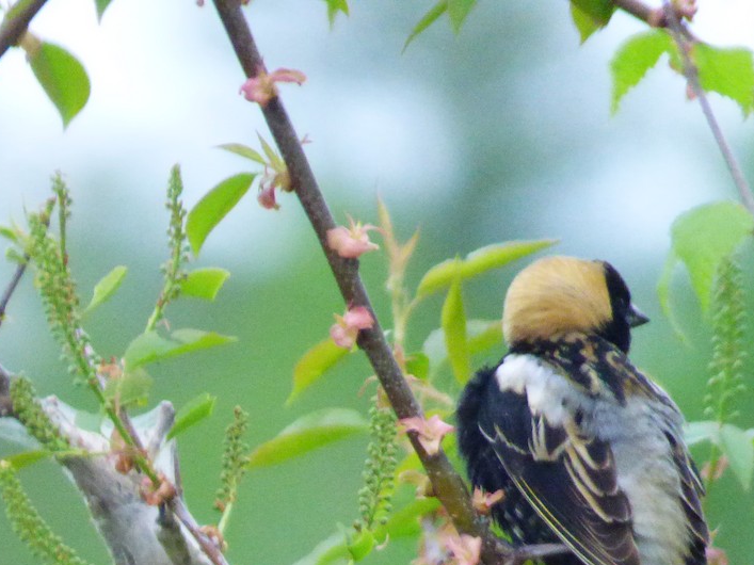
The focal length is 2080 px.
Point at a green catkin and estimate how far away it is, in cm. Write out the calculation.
Location: (725, 343)
Edges: (722, 422), (731, 257)
Apparent size = √((731 - 722)² + (422 - 257)²) = 165 px
Physical size ≈ 4.7 cm
Depth = focal length × physical size / apparent size = 2080 × 4.7 / 165 = 59.2 cm
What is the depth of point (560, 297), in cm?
85.4
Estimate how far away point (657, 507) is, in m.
0.749
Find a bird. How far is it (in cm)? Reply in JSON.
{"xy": [599, 479], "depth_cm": 74.7}
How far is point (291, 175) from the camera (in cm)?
53.3
